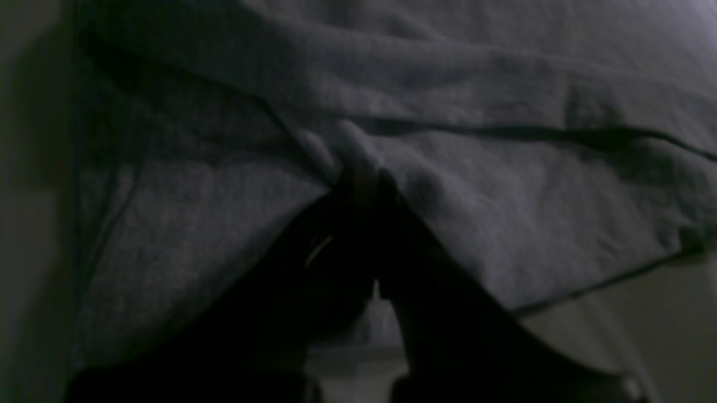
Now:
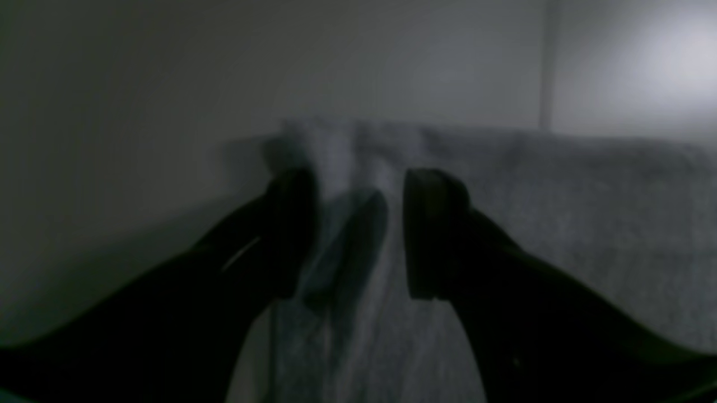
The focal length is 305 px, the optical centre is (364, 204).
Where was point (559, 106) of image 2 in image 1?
out of view
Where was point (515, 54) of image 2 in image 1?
out of view
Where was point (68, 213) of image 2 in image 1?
out of view
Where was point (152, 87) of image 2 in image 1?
out of view
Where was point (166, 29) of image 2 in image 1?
out of view
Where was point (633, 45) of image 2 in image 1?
out of view
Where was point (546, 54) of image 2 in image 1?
out of view
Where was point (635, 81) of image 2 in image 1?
out of view
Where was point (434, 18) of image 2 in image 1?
out of view
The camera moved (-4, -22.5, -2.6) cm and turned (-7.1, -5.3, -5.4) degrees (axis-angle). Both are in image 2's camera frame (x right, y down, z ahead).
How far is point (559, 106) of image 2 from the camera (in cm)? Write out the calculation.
In image 1: out of view, so can't triangulate
Depth by eye: about 14.9 cm
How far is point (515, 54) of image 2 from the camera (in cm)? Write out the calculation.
In image 1: out of view, so can't triangulate
Depth by eye: about 14.5 cm
